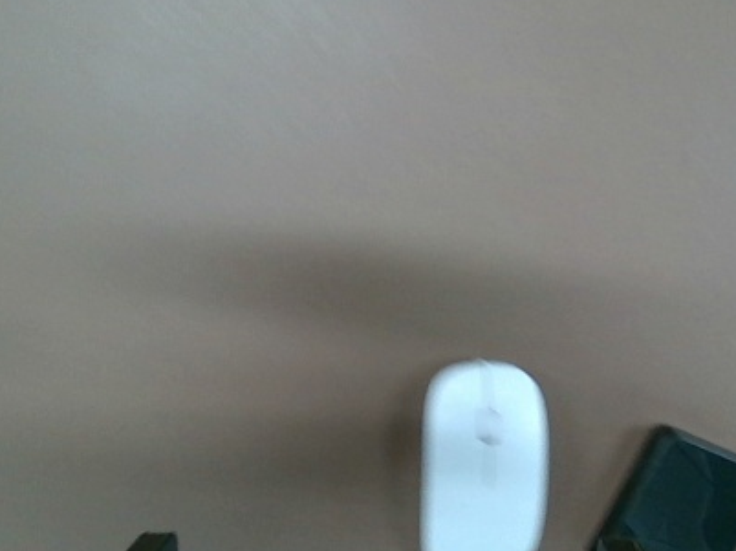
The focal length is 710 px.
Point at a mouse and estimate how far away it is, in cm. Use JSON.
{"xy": [482, 467], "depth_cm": 34.9}
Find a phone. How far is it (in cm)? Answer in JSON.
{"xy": [680, 511], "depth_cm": 37.9}
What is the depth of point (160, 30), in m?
0.301
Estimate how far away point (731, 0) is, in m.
0.340
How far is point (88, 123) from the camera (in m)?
0.304
